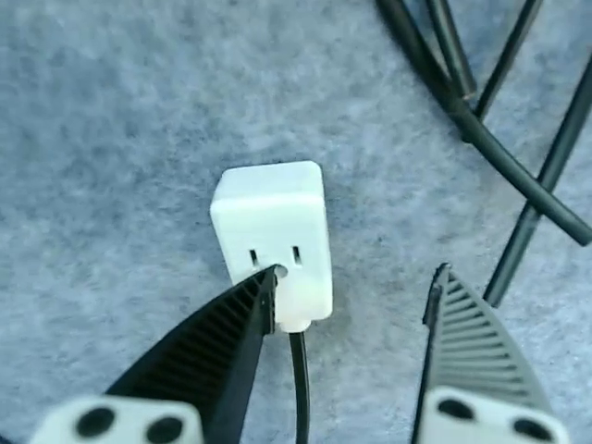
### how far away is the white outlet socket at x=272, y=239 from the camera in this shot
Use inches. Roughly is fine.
5 inches

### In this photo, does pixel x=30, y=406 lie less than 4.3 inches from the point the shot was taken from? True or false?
false

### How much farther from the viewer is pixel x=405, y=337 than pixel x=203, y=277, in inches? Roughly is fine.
1 inch

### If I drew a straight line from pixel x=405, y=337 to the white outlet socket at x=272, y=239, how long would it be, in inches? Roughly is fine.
4 inches

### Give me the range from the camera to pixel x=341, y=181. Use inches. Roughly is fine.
6 inches

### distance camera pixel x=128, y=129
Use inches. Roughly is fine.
5 inches

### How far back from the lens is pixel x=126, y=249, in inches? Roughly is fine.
6 inches

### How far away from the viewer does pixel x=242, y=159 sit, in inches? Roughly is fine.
5 inches

